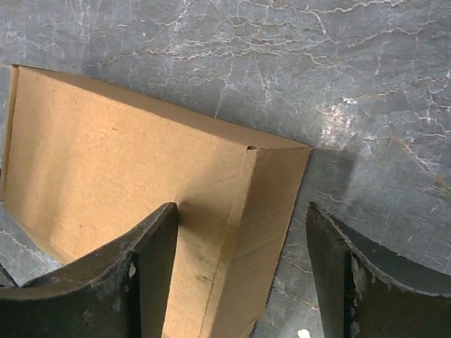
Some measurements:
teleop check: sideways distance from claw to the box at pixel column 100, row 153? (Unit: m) 0.069 meters to the left
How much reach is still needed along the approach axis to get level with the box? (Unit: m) 0.039 meters
